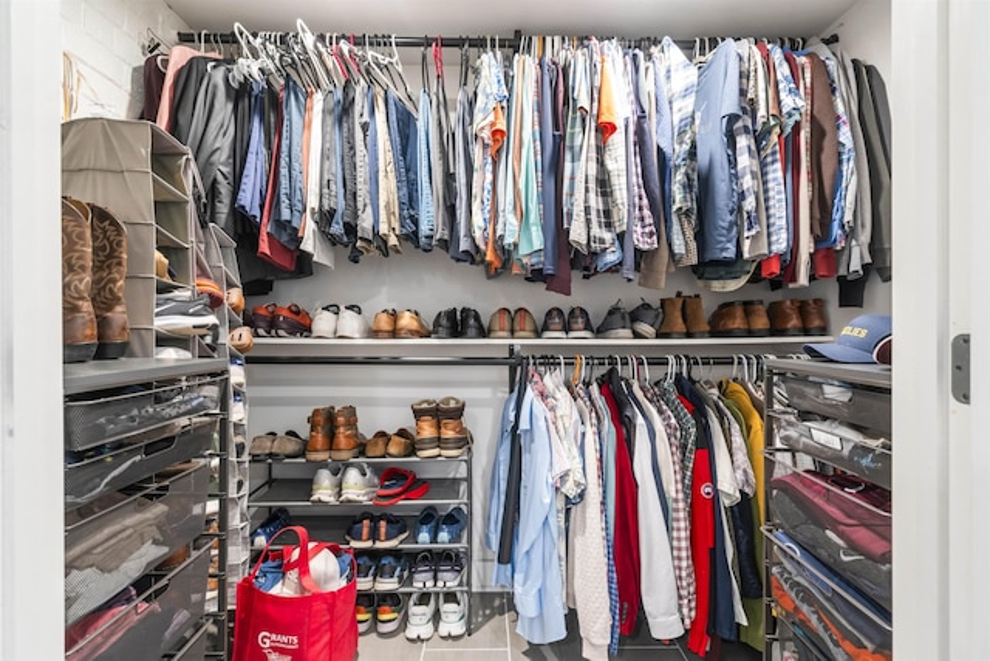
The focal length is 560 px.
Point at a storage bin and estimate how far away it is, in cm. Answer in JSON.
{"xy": [129, 536], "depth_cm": 107.0}
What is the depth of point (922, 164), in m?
0.731
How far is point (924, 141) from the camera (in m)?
0.729
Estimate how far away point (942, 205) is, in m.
0.714
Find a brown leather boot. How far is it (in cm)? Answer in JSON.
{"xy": [76, 284], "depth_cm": 107.8}
